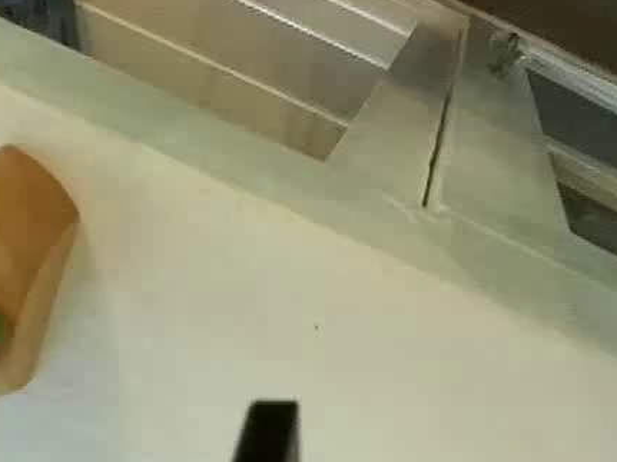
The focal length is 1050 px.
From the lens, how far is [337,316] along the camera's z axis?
0.28 meters

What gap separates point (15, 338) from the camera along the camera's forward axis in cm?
26.4

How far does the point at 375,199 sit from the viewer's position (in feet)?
0.96

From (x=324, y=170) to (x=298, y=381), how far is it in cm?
5.9

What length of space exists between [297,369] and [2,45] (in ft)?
0.38

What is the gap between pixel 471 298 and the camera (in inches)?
10.67

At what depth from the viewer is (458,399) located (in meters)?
0.28

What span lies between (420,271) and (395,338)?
20 mm

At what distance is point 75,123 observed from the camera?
10.74 inches

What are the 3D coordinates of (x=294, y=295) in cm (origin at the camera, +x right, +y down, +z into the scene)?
(-0.4, 1.7, 27.8)

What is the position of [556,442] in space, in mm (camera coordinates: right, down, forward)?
(68, 58, 278)

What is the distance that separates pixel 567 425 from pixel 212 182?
0.375 feet

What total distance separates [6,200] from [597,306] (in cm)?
15.9

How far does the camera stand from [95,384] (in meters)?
0.29

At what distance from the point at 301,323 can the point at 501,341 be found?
53 mm

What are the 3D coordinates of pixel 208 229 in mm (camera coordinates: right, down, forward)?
(-26, 0, 276)

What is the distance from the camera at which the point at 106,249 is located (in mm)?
282

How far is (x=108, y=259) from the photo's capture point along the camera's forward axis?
0.927ft
